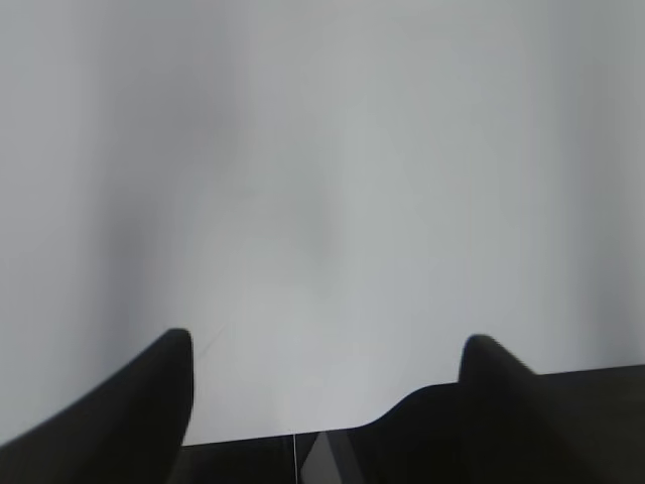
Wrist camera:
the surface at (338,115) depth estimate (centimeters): 37.2
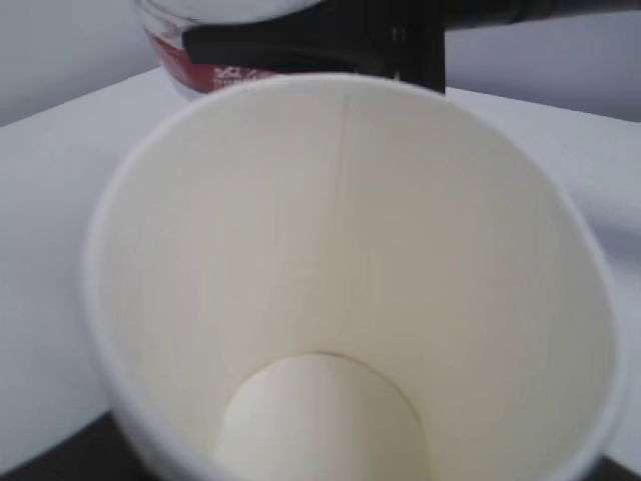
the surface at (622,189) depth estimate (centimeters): 34.8
